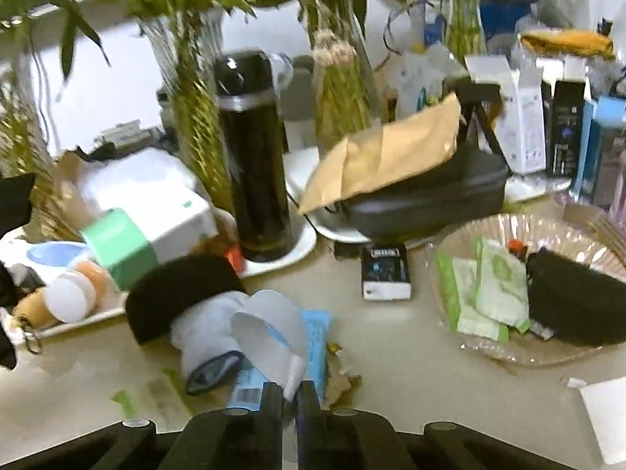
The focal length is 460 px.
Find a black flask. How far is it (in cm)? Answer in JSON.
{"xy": [254, 153], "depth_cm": 44.5}
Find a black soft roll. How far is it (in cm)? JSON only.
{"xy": [185, 293], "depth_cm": 41.2}
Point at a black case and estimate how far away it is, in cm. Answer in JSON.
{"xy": [428, 195], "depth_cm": 46.2}
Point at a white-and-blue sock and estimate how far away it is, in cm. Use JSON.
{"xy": [203, 347], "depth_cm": 36.7}
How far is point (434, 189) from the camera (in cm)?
46.0
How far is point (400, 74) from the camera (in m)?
0.693
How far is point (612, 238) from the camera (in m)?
0.401
